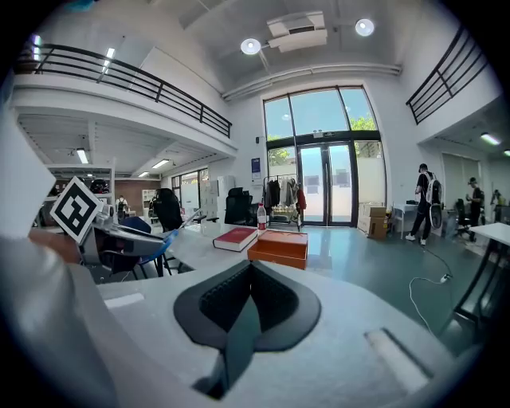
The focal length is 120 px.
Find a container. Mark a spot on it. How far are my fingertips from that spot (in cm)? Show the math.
Where the fingertips would meet: pixel (245, 257), depth: about 10.7 cm
Container: pixel (278, 245), depth: about 54.2 cm
Forward = object depth - fingertip depth = 54.2 - 10.7 = 43.5 cm
Right of the fingertips: about 12.6 cm
Down from the fingertips: about 15.9 cm
Distance = sqrt(forward^2 + right^2 + down^2) = sqrt(43.5^2 + 12.6^2 + 15.9^2) = 48.0 cm
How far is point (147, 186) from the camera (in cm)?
529.7
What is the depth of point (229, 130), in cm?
391.6
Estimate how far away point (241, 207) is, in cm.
206.1
